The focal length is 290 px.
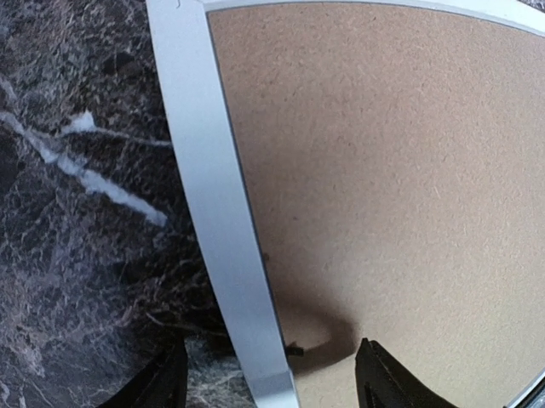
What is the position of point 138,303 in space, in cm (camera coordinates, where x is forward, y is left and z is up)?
(8.9, 4.3, -3.4)

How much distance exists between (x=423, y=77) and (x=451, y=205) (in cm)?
5.0

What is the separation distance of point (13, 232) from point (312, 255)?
10.4 cm

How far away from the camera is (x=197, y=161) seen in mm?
72

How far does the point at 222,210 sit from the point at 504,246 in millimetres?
137

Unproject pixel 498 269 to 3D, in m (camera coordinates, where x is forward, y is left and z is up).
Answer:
(0.113, -0.119, -0.033)

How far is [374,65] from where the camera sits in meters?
0.083

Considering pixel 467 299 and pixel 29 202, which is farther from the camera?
pixel 467 299

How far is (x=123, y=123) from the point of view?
79mm

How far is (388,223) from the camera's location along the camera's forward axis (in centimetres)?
9.3

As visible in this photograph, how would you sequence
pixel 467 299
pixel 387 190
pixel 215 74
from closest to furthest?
pixel 215 74 → pixel 387 190 → pixel 467 299

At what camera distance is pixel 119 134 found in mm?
80

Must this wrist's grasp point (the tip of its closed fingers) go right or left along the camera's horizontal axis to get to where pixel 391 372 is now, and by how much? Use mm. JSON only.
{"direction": "right", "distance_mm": 33}

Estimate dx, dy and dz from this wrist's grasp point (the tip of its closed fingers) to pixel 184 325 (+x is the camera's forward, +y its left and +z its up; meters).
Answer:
(0.002, 0.031, 0.012)

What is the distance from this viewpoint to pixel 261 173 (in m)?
0.081

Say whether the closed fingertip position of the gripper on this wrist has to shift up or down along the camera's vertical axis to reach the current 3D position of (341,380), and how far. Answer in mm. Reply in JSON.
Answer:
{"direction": "down", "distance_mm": 18}

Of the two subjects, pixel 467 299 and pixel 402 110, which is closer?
pixel 402 110

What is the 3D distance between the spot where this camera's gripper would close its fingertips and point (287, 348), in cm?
0.7

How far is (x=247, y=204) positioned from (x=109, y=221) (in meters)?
0.045

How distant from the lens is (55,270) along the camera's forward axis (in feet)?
0.267

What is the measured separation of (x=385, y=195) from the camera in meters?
0.091

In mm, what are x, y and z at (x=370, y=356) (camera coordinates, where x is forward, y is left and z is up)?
(79, -33, -48)

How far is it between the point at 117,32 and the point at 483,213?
0.157m

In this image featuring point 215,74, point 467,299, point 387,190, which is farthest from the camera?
point 467,299

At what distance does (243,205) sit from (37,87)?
0.079m

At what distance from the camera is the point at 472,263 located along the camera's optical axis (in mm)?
107

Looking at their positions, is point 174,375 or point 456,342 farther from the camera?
point 456,342
